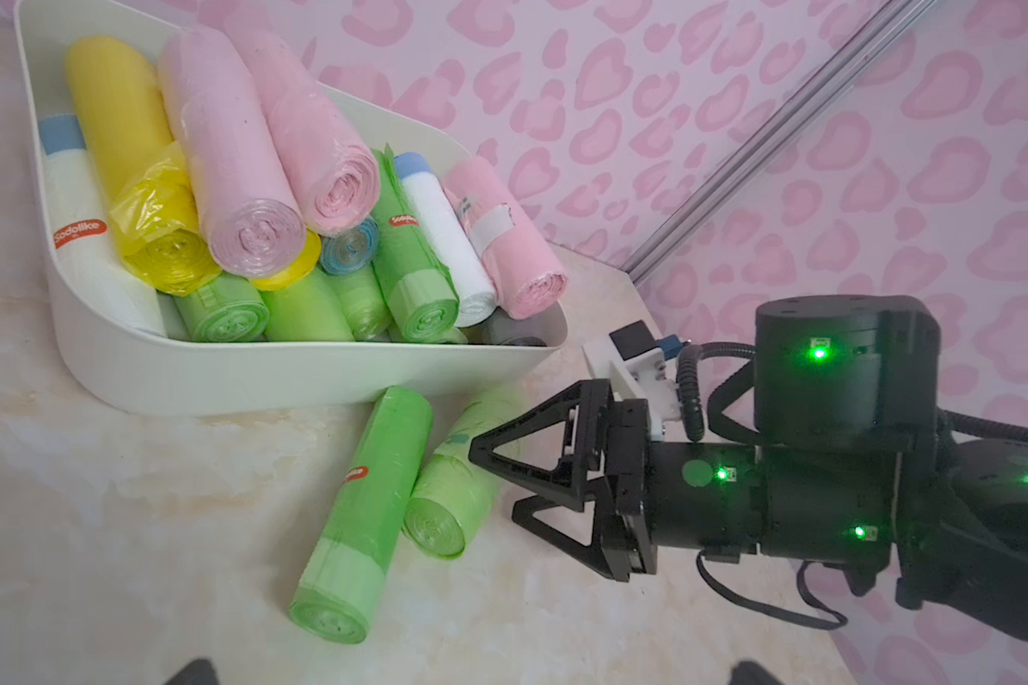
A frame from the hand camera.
Prompt: In the image, going from the stray green roll seen at (x=342, y=580) to the pink trash-bag roll seen at (x=244, y=196), is the direction up or down?
Response: Up

Prompt: The pale green roll seen at (x=357, y=286) doesn't move, so does the pink trash-bag roll seen at (x=244, y=196) have to travel farther from the camera or closer to the camera to get to it?
Response: Farther

Prompt: Taking the storage box seen at (x=142, y=372) as the reference, is the pale green roll seen at (x=357, y=286) farther or closer from the camera's point of view?
Response: Farther

